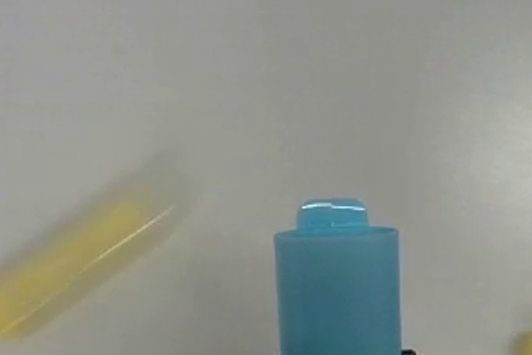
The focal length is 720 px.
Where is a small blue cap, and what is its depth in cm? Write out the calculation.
Position in the image: (337, 316)
Edge pixels: (279, 320), (399, 314)
Span in pixels = √((399 - 279)² + (320 - 314)²) = 120 px
Real span ≈ 2.2 cm
Distance from the camera = focal length × real span / span in pixels = 720 × 2.2 / 120 = 13.2 cm
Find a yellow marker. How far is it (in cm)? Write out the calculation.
Position in the image: (60, 270)
Edge pixels: (46, 230), (88, 291)
Span in pixels = √((88 - 46)² + (291 - 230)²) = 74 px
Real span ≈ 2.6 cm
Distance from the camera = focal length × real span / span in pixels = 720 × 2.6 / 74 = 25.3 cm
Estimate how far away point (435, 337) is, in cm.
24.6
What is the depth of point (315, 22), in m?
0.245
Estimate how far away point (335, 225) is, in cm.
13.6
